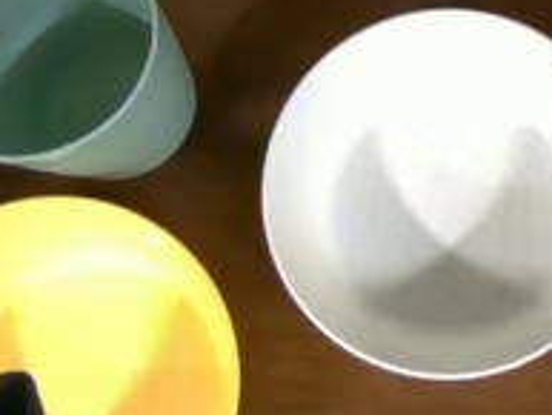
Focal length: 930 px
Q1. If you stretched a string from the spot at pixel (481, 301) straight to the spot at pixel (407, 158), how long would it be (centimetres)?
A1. 5.9

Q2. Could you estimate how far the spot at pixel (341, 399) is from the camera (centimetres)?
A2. 33.8

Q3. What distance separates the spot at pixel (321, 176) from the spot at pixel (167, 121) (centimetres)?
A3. 5.6

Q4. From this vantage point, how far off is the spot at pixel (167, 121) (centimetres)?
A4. 33.1

